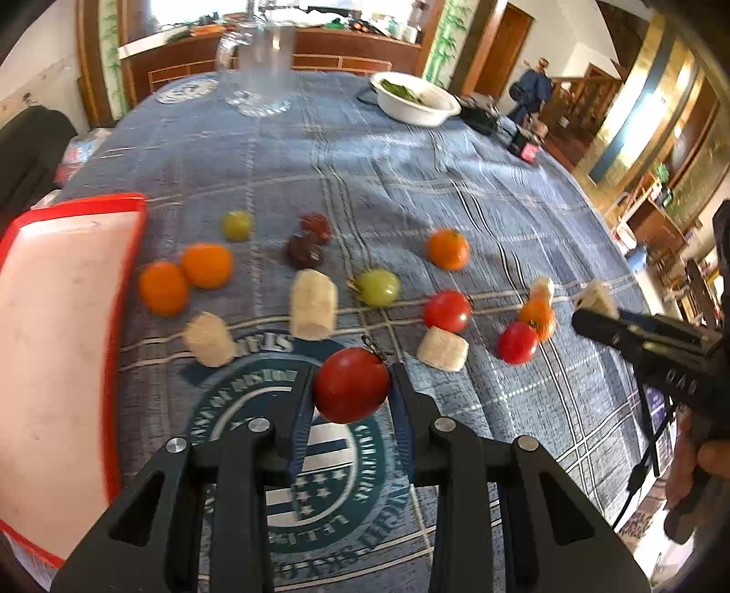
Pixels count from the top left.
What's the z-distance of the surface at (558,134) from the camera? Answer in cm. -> 213.8 centimetres
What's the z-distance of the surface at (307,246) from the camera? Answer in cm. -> 19.0 centimetres
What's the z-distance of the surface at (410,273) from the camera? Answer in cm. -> 21.9 centimetres
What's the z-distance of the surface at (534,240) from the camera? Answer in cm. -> 27.7 centimetres
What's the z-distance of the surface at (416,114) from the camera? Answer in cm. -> 35.2 centimetres
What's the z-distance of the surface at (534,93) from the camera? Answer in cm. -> 185.6 centimetres
